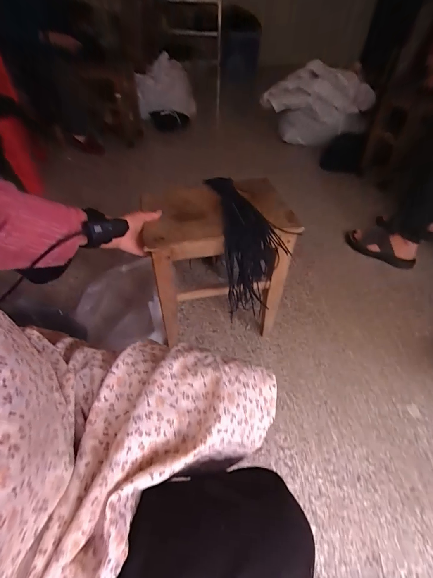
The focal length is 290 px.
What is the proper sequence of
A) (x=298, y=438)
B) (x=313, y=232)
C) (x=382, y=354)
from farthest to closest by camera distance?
(x=313, y=232) > (x=382, y=354) > (x=298, y=438)

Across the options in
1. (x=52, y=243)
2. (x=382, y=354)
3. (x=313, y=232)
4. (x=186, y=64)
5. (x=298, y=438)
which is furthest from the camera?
(x=186, y=64)

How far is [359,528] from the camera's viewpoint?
0.590 m

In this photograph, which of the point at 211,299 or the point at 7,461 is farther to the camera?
the point at 211,299

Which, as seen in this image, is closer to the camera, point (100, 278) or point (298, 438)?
point (298, 438)

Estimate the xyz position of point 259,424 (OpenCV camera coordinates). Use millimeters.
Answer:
(50, 157, 341)

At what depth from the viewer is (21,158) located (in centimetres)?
146.3

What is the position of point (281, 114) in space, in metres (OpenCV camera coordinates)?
(0.328, -0.874, 1.475)

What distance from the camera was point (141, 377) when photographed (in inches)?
13.38

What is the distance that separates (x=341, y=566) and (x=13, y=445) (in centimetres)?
65.4

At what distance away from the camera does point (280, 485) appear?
1.023ft

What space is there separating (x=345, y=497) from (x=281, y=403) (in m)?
0.227

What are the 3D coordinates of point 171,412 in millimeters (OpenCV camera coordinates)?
(-47, 131, 312)

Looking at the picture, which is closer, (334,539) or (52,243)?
(52,243)

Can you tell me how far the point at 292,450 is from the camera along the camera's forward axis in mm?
686

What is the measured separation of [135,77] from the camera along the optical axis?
168.9cm

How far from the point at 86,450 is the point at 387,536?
64.7cm

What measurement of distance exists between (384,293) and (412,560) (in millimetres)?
689

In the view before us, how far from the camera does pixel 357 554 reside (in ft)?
1.843

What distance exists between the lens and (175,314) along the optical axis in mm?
687

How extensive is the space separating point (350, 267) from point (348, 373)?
1.394 ft

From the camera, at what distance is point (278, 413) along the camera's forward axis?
74.4 centimetres

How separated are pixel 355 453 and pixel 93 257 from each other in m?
0.972
